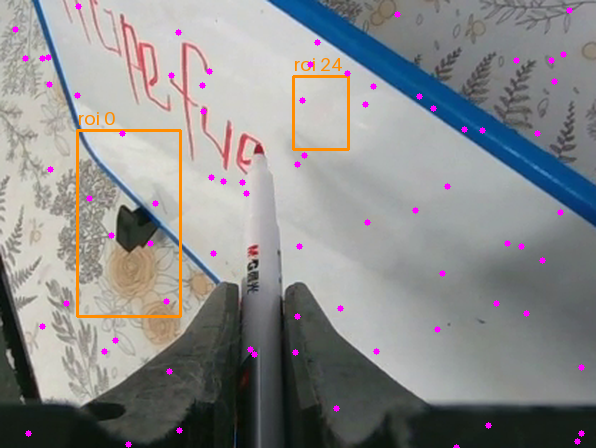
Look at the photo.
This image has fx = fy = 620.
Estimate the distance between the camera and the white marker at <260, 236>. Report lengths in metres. About 0.150 metres from the camera.
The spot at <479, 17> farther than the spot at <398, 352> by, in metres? by 0.099 metres
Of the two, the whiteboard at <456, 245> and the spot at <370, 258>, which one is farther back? The spot at <370, 258> is more distant.
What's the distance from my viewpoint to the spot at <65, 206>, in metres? It's roughly 0.430 metres from the lens.
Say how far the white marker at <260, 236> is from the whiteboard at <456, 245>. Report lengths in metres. approx 0.052 metres
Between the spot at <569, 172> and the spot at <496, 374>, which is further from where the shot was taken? The spot at <496, 374> is further.
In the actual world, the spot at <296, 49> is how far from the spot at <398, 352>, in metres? It's about 0.118 metres.
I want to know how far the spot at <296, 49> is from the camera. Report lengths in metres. Roughly 0.167 metres from the viewpoint.
